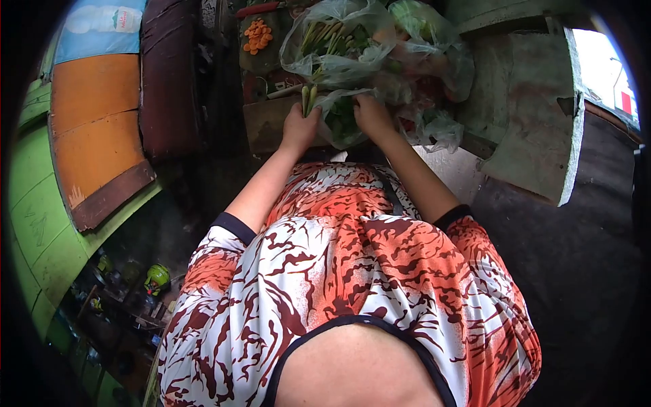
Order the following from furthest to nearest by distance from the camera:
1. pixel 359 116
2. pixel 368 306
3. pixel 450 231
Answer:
1. pixel 359 116
2. pixel 450 231
3. pixel 368 306

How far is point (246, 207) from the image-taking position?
0.34 meters

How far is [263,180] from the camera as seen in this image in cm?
35.8

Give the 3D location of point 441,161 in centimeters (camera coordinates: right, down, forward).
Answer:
(79.0, -26.4, 132.4)

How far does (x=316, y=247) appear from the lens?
199 mm

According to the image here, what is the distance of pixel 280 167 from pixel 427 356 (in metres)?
0.36

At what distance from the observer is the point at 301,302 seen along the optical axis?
6.44 inches

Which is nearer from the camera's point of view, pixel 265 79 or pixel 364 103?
pixel 364 103

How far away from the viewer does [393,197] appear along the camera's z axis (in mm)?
318

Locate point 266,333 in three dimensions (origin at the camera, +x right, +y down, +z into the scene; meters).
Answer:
(-0.048, 0.103, 0.130)

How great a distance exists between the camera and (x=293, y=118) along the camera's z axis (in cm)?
39.8

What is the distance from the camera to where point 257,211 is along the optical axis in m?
0.35

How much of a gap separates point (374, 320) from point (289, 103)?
1.750 ft

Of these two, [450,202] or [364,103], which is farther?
[364,103]

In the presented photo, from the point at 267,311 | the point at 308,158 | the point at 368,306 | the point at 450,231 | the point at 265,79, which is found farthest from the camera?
the point at 308,158

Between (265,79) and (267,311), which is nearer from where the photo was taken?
(267,311)

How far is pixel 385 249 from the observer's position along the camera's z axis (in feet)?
0.65

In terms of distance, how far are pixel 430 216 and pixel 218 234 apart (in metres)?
0.37

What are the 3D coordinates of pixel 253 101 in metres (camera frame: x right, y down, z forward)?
(-0.219, -0.277, 0.522)

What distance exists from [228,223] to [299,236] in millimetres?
187

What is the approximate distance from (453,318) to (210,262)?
307 millimetres

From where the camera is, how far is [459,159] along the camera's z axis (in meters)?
1.28

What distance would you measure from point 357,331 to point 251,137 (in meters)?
0.55
